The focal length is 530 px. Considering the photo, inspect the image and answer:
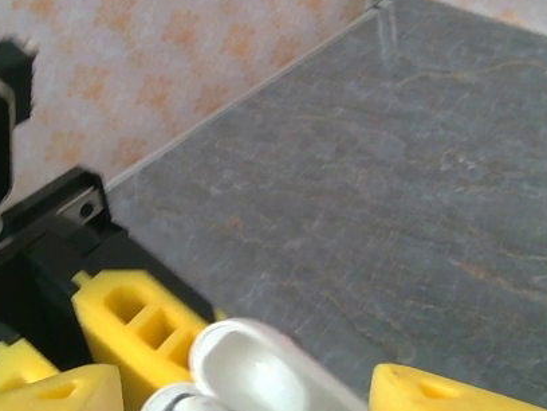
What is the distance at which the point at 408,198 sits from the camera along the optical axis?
52.6 centimetres

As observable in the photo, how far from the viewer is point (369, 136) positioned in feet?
1.957

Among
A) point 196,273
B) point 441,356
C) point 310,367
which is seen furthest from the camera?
point 196,273

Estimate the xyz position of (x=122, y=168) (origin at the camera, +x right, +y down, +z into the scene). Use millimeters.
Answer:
(-219, -54, 749)

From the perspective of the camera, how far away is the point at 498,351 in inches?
16.04

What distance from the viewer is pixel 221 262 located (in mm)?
530

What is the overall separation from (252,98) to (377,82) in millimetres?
164

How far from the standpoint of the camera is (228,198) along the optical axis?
1.931 ft

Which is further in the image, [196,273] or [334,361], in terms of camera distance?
[196,273]

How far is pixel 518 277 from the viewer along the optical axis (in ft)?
1.453

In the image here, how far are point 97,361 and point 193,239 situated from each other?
1.357 feet

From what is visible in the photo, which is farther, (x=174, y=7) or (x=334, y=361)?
(x=174, y=7)

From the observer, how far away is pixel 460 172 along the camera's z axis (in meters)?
0.530

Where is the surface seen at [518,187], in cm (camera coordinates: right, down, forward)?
(22.8, -1.7, 50.0)

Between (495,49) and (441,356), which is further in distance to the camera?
(495,49)

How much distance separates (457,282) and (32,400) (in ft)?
1.393

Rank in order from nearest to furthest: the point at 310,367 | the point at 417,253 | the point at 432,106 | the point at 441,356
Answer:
the point at 310,367
the point at 441,356
the point at 417,253
the point at 432,106

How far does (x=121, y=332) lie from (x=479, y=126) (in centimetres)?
51.4

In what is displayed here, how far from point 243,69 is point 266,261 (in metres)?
0.373

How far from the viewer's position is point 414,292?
45.6cm

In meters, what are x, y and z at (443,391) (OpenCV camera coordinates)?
(0.026, 0.028, 0.081)

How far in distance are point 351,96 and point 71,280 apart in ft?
1.831

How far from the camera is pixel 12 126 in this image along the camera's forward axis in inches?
4.35
